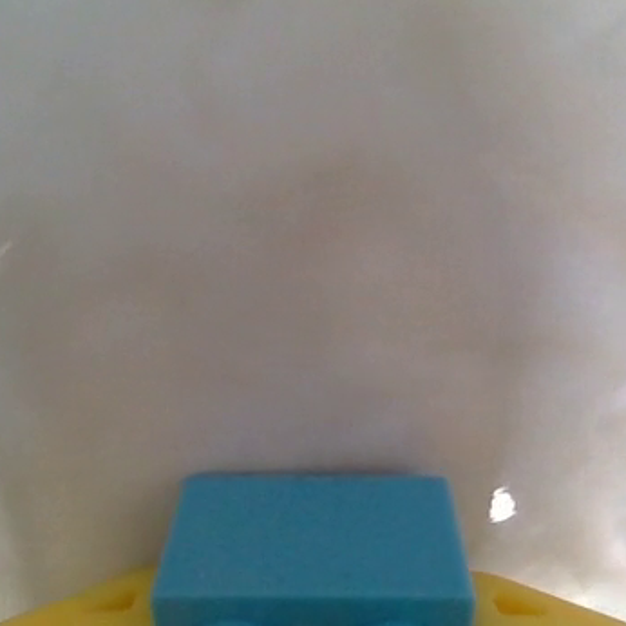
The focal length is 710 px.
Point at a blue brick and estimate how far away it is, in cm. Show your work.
Position in the image: (313, 594)
Edge pixels: (156, 624), (471, 624)
Apparent size = 471 − 156 = 315 px
True size ≈ 3.1 cm
Depth = focal length × true size ÷ apparent size = 710 × 3.1 ÷ 315 = 7.0 cm
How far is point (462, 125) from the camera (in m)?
0.072
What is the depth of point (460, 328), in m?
0.082
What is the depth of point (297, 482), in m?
0.084
